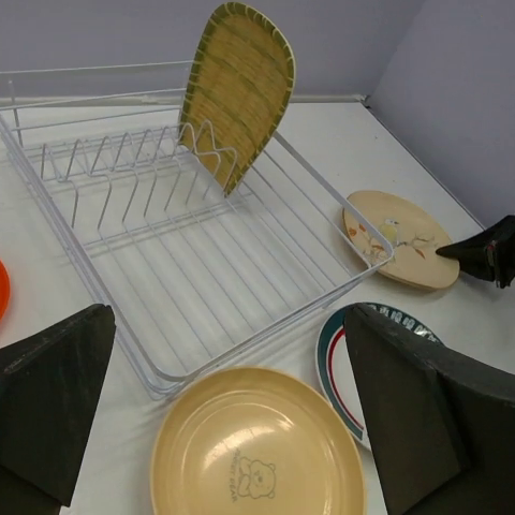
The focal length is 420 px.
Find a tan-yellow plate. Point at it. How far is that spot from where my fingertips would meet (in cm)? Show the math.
Where the fingertips would meet: at (229, 309), depth ≈ 14.9 cm
Tan-yellow plate: at (253, 444), depth ≈ 40.1 cm
Ahead = object depth - fingertip depth = 40.1 - 14.9 = 25.2 cm
Right of the fingertips ≈ 1.4 cm
Down from the fingertips ≈ 15.8 cm
Total distance = √(ahead² + right² + down²) = √(25.2² + 1.4² + 15.8²) = 29.8 cm
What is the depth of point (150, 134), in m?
0.651
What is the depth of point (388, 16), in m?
0.833
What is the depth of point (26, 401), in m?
0.092
